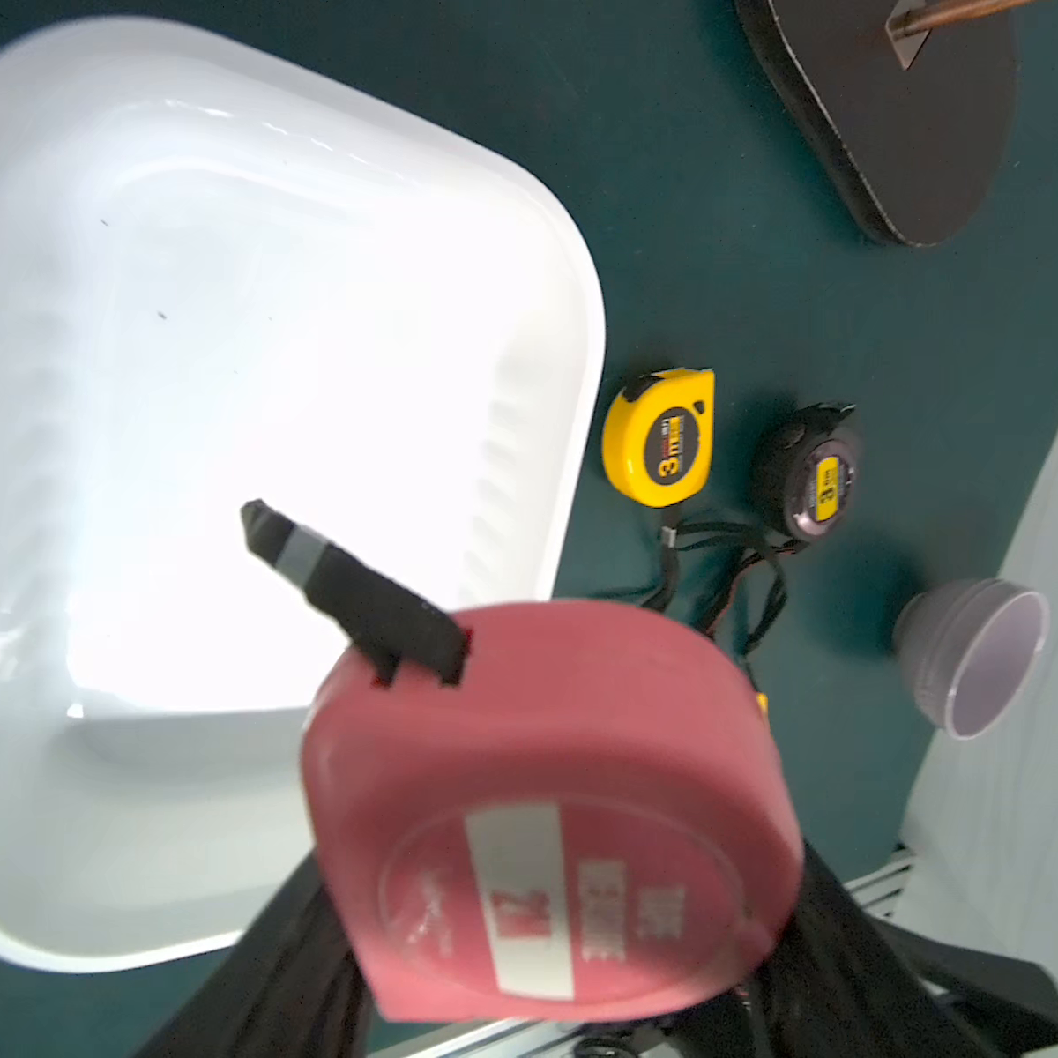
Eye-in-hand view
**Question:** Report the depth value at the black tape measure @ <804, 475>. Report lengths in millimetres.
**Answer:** Close to 303 millimetres.

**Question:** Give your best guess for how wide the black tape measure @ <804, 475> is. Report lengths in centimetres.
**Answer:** Looks like 5.9 centimetres.

